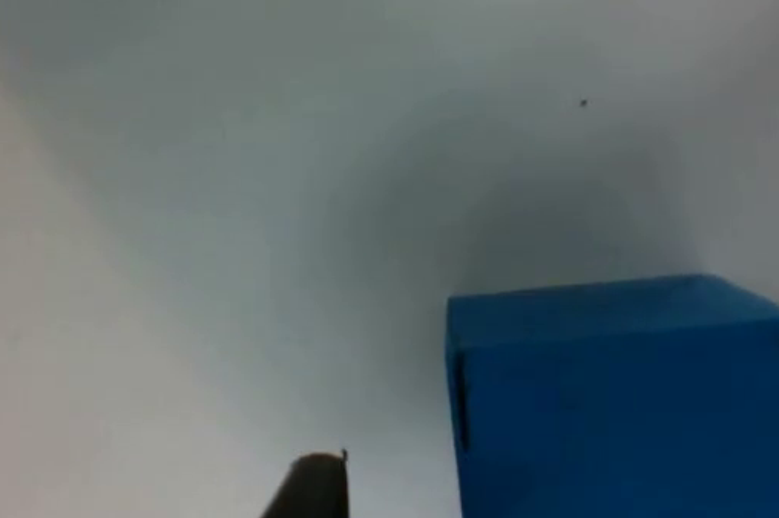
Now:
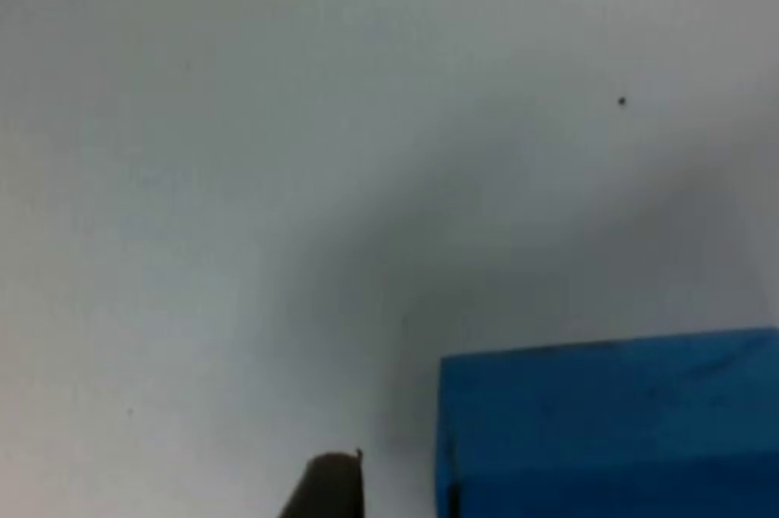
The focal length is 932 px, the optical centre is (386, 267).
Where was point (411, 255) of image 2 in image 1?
[427, 215]
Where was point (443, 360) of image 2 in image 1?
[449, 299]
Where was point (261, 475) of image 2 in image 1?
[307, 390]
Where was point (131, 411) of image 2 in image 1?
[205, 339]
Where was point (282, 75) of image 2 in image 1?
[329, 75]
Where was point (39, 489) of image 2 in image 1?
[131, 401]
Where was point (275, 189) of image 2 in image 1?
[321, 163]
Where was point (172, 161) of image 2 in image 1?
[242, 141]
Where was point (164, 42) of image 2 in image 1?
[238, 49]
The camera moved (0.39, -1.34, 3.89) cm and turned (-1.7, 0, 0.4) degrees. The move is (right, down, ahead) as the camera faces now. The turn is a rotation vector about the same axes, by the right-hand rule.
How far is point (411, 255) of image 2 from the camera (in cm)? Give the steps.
In image 1: (427, 215)
Lens distortion: small
Without the rotation = (427, 215) rotated by (1.7, 0, -0.4) degrees = (427, 187)
Disparity in y = 187 - 255 = -68 px
Pixels from centre = 187 - 267 = -80 px
Depth = (focal length · move down - pixels from centre · move ahead) / disparity = (932 · (-1.34) - (-80) · 3.89) / (-68) = (-1248.88 - (-311.2)) / (-68) = -937.68 / (-68) = 13.8 cm
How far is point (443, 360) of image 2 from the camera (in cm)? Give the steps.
In image 1: (449, 299)
Lens distortion: small
Without the rotation = (449, 299) rotated by (1.7, 0, -0.4) degrees = (449, 271)
Disparity in y = 271 - 360 = -89 px
Pixels from centre = 271 - 267 = 4 px
Depth = (focal length · move down - pixels from centre · move ahead) / disparity = (932 · (-1.34) - 4 · 3.89) / (-89) = (-1248.88 - 15.56) / (-89) = -1264.44 / (-89) = 14.2 cm
